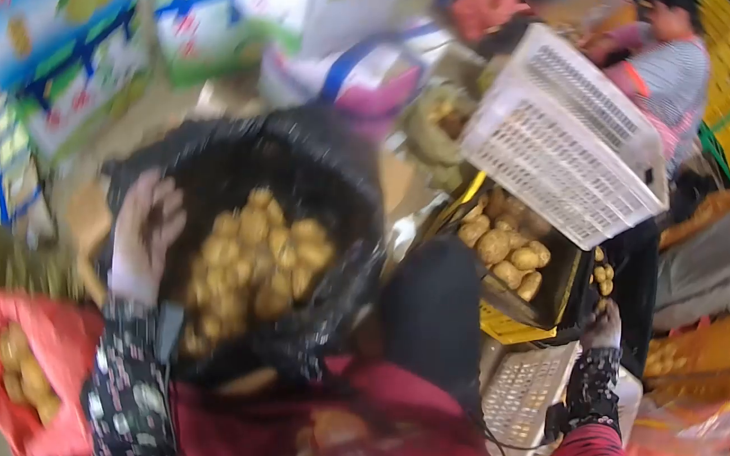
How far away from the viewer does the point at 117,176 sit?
466 millimetres

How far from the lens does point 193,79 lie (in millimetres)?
926

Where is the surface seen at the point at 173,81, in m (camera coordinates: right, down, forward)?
(-0.603, -0.438, 0.887)

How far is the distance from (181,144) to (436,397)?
573mm

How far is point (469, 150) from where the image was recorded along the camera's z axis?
0.808m

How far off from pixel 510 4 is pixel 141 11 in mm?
1412

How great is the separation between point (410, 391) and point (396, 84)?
603 millimetres

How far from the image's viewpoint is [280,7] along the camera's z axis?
57.3 centimetres

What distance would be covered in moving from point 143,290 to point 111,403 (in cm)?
13.9

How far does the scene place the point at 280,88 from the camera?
2.818 ft

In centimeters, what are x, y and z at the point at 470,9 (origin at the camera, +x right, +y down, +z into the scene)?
(46.7, -96.7, 126.8)

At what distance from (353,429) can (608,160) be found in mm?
721

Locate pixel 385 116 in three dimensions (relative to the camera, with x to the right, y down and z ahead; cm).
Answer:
(5.0, -27.2, 81.7)

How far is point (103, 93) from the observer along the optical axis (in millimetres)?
678

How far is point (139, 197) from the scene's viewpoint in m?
0.339

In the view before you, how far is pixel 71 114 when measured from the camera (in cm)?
61.5

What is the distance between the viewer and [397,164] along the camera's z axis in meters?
0.634
